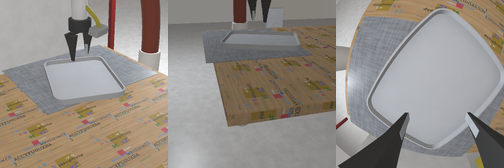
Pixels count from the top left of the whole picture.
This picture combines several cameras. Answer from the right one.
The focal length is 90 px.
Q: How far back from the lens is the tray at x=437, y=79?
A: 92 millimeters
B: 27 millimeters
C: 169 millimeters
D: 50 millimeters
A: C: 169 millimeters
Q: What's the camera's distance to the spot at pixel x=472, y=161?
A: 406 millimeters
B: 1187 millimeters
C: 830 millimeters
D: 580 millimeters
A: B: 1187 millimeters
Q: The spot at pixel x=342, y=54 from the tray at x=437, y=79, distance?
A: 219 millimeters
B: 311 millimeters
A: B: 311 millimeters
Q: Who's closer to the camera, the spot at pixel x=476, y=20 or the spot at pixel x=342, y=54?
A: the spot at pixel x=342, y=54
B: the spot at pixel x=476, y=20
A: B: the spot at pixel x=476, y=20
Q: does the camera sit more than 80 millimeters from the spot at pixel x=493, y=119
A: Yes
B: No
A: A: Yes
Q: please estimate depth for the spot at pixel x=405, y=143
A: 225 millimeters
B: 158 millimeters
A: A: 225 millimeters
Q: How far away from the viewer does the spot at pixel x=412, y=148 sit?
A: 230 millimeters
B: 107 millimeters
A: A: 230 millimeters
Q: I'm checking: the spot at pixel x=389, y=102 further than 80 millimeters from the camera?
A: No
B: Yes
A: B: Yes
